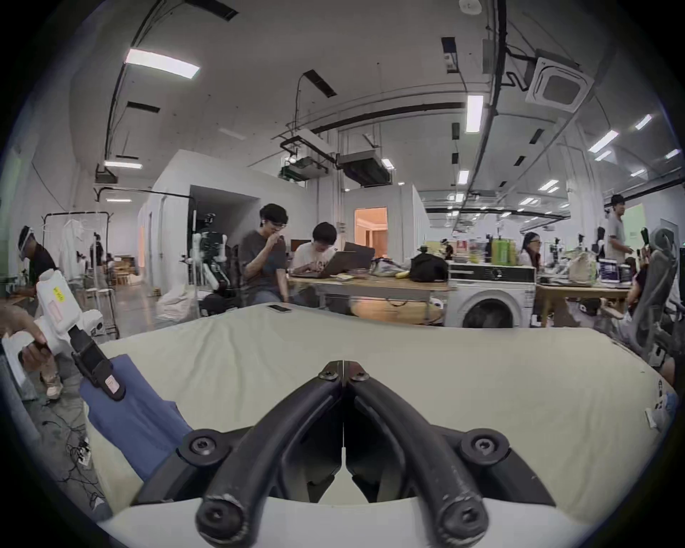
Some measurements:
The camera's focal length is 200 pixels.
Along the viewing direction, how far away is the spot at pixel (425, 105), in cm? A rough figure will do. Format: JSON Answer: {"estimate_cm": 259}
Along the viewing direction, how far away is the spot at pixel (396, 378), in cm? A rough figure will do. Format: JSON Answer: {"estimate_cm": 47}
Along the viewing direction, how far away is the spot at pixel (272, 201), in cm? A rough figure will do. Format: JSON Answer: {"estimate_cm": 495}
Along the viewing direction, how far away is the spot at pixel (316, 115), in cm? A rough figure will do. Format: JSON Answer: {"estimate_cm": 436}
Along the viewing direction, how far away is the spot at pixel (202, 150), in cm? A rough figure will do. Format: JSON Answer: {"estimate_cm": 408}
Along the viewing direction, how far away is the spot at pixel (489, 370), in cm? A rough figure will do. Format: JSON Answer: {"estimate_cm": 44}
